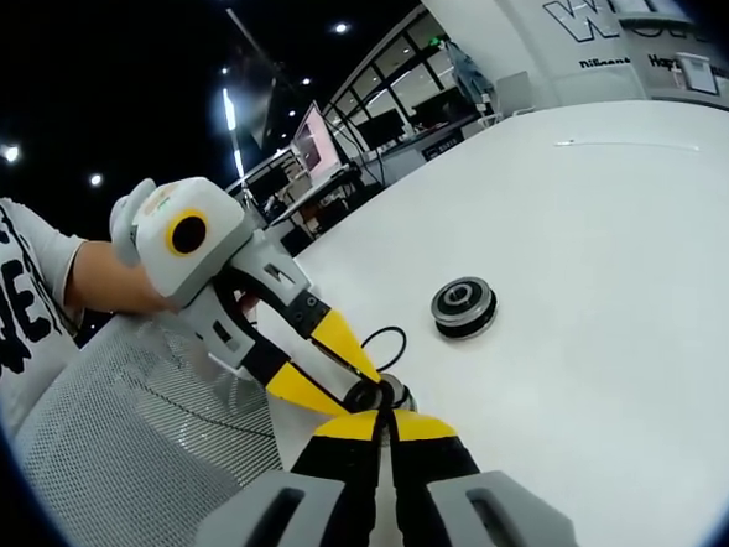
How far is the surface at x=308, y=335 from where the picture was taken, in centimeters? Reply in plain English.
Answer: The estimated depth of the surface at x=308, y=335 from the camera is 14.1 centimeters.
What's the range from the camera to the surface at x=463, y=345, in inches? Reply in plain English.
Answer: Relative to the camera, the surface at x=463, y=345 sits at a depth of 5.9 inches.
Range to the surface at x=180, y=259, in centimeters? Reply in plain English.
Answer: The range from the camera to the surface at x=180, y=259 is 10.3 centimeters.
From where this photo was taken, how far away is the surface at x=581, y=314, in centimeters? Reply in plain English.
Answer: The surface at x=581, y=314 appears at a camera distance of 10.9 centimeters.
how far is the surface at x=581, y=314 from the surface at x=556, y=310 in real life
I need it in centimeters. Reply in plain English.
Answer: distance from the surface at x=556, y=310 to the surface at x=581, y=314 is roughly 1.7 centimeters
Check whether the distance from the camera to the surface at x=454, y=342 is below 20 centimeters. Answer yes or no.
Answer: Yes.
